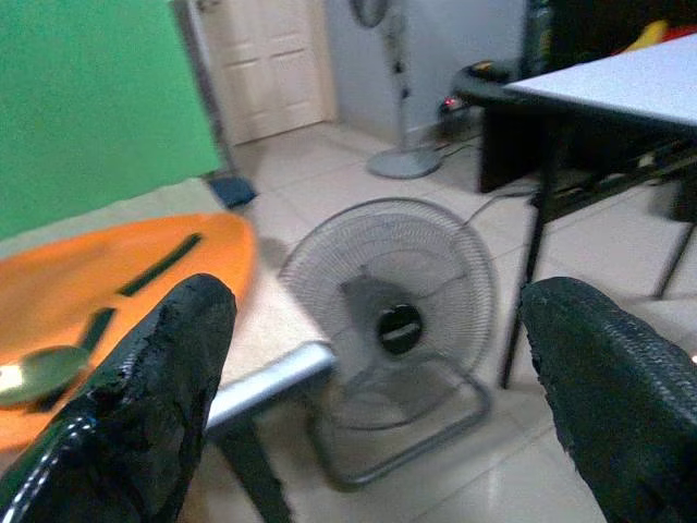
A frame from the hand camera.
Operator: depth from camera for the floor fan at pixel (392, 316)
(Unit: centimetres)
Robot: 75.2 cm.
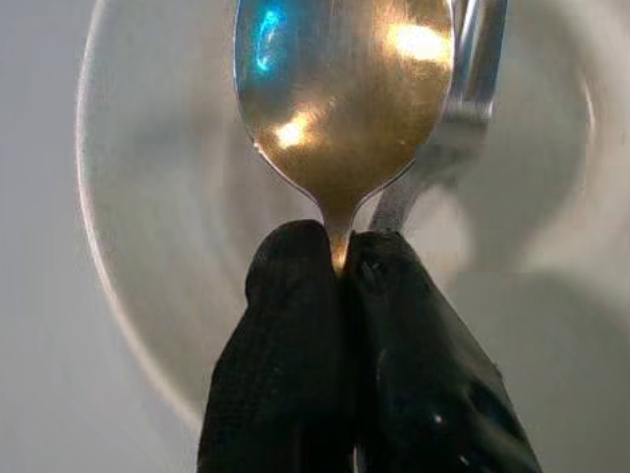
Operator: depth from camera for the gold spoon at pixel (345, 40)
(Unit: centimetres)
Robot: 10.0 cm.
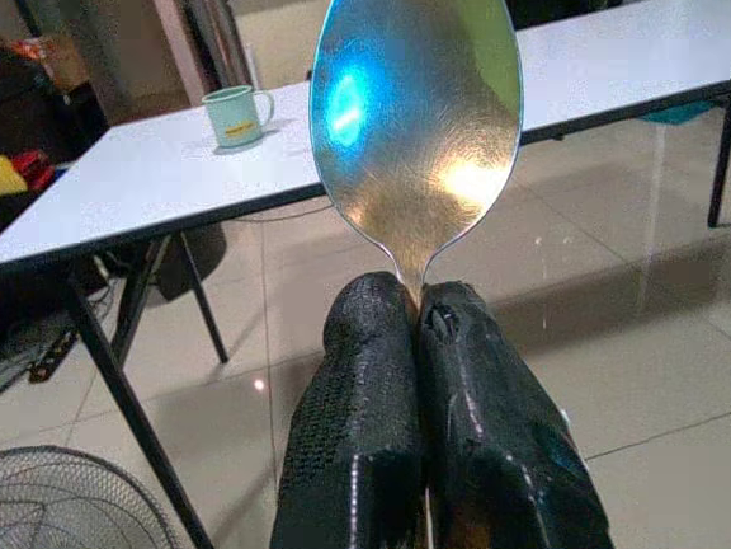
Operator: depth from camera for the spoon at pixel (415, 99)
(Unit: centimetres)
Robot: 10.7 cm.
